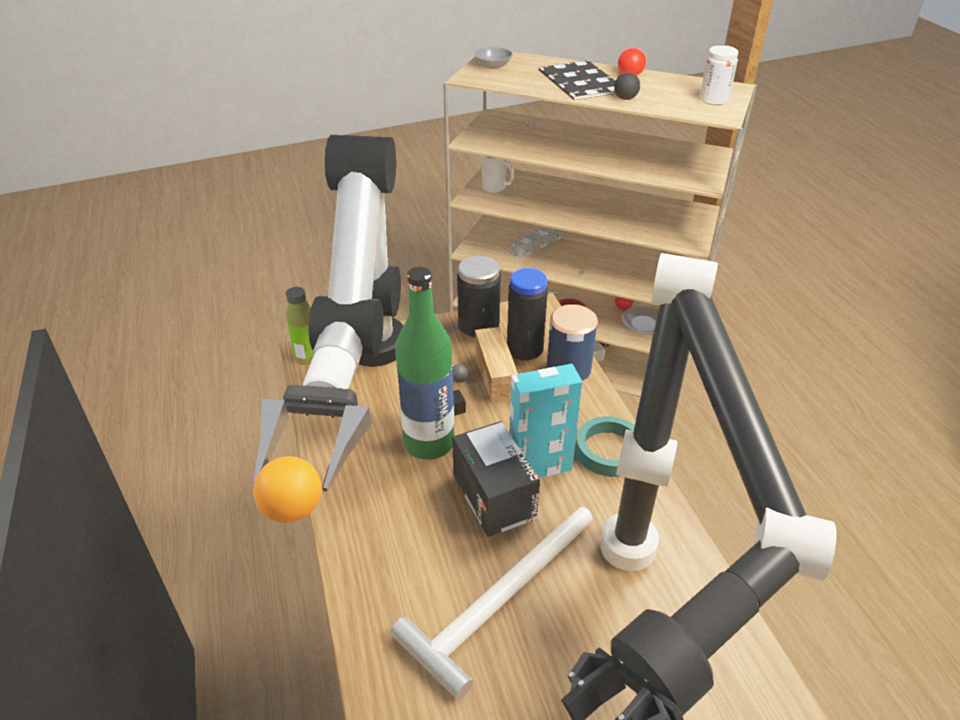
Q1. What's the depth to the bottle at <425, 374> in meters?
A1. 1.02 m

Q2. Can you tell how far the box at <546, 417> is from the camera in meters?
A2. 1.02 m

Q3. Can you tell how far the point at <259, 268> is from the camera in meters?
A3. 3.04 m

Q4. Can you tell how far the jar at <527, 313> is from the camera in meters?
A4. 1.23 m

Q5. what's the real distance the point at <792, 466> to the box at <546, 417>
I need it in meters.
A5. 1.51 m

